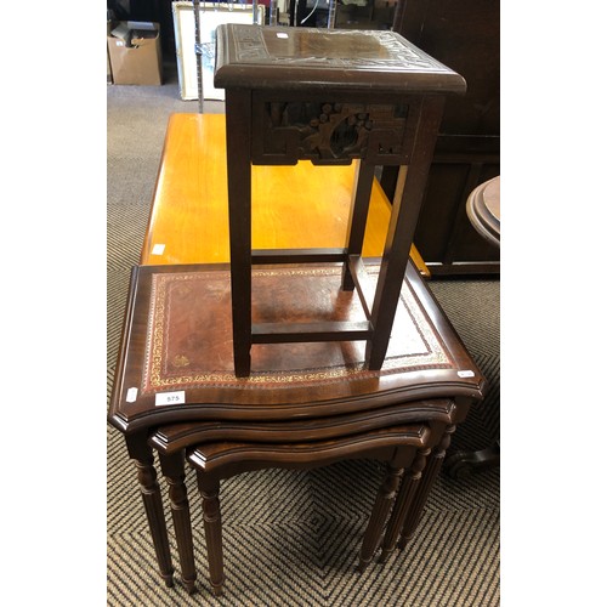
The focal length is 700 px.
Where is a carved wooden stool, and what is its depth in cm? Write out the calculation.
Position in the image: (327, 129)
Edges: (319, 340), (334, 32)
Apparent size = √((334 - 319)² + (340 - 32)²) = 308 px
Real size ≈ 41.6 cm
Depth = focal length × real size / apparent size = 700 × 41.6 / 308 = 94.5 cm
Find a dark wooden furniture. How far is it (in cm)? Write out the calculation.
Position in the image: (279, 378)
Edges: (115, 389), (472, 363)
Apparent size = √((472 - 115)² + (389 - 363)²) = 358 px
Real size ≈ 59.1 cm
Depth = focal length × real size / apparent size = 700 × 59.1 / 358 = 115.6 cm
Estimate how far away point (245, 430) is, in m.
1.090
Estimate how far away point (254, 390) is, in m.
1.117
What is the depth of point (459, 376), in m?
1.167
